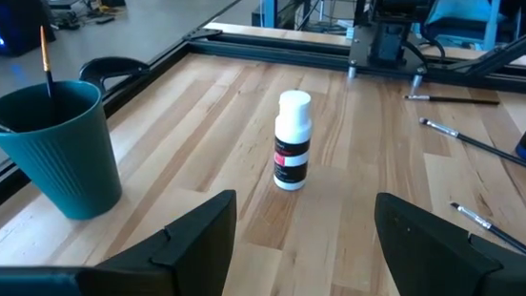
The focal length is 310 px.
the white-capped bottle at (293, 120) is the destination; in depth from the camera, the dark-handled paintbrush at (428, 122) goes closer
In image terms, to be aligned with the gripper, the dark-handled paintbrush must travel to the left.
Left/right direction to push the white-capped bottle to the dark-handled paintbrush: right.
